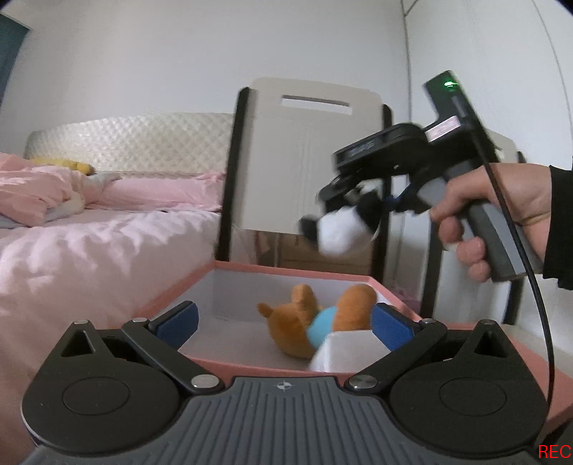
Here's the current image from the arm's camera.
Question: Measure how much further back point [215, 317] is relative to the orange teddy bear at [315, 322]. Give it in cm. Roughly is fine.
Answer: 17

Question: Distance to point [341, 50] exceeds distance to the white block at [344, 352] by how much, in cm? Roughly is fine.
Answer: 108

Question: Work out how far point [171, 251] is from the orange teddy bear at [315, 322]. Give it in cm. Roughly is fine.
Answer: 22

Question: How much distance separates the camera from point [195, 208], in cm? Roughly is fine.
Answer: 87

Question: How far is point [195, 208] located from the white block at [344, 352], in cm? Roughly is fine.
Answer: 78

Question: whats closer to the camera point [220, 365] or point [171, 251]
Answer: point [220, 365]

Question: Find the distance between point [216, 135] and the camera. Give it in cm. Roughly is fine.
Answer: 121

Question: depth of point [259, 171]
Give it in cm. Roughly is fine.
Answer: 52

